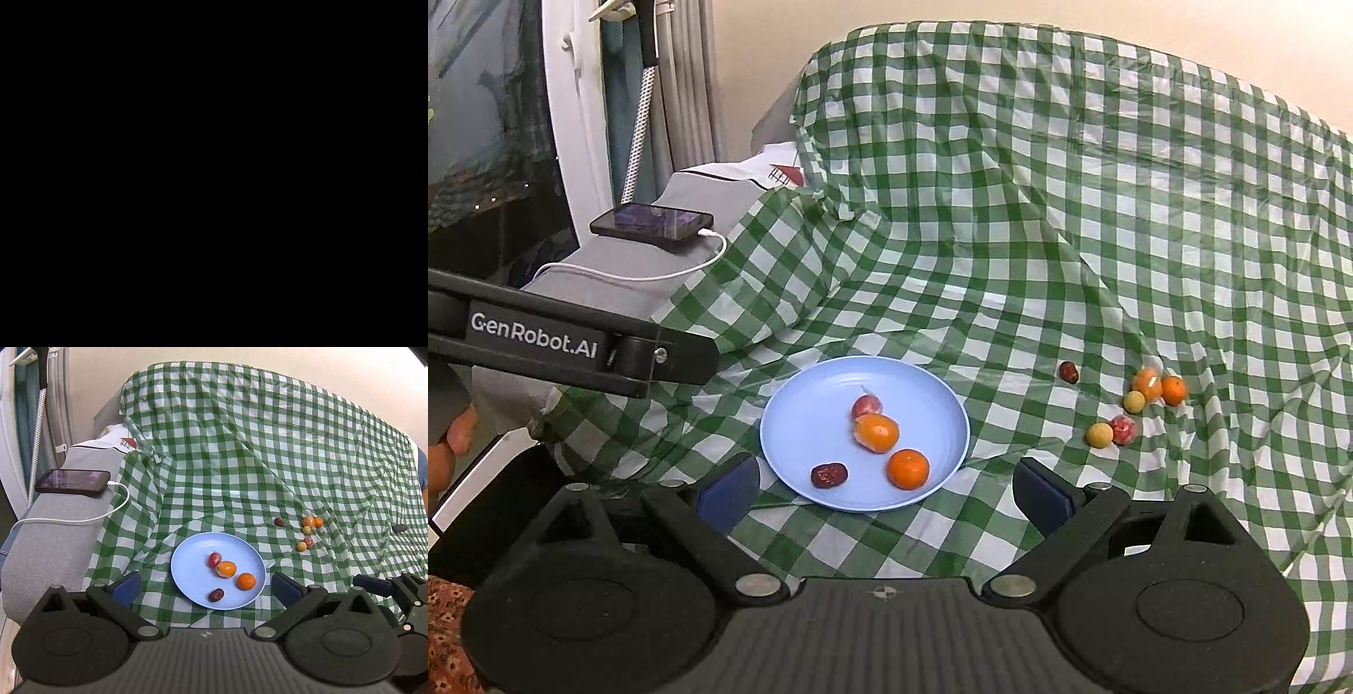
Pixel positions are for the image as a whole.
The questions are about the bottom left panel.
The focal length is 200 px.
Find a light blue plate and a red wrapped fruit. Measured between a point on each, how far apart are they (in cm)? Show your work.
Light blue plate: at (187, 576), depth ≈ 38.8 cm
Red wrapped fruit: at (214, 559), depth ≈ 40.7 cm
Offset across the image ≈ 6.4 cm
Depth offset = 40.7 − 38.8 = 1.9 cm
Total distance = √(offset across the image² + depth offset²) = √(6.4² + 1.9²) = 6.7 cm
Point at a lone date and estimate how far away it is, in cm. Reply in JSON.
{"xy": [279, 522], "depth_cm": 55.1}
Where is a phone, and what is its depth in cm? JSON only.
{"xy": [72, 481], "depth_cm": 31.3}
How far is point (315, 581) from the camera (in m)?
0.415
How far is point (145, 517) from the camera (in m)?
0.420
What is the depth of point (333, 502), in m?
0.643
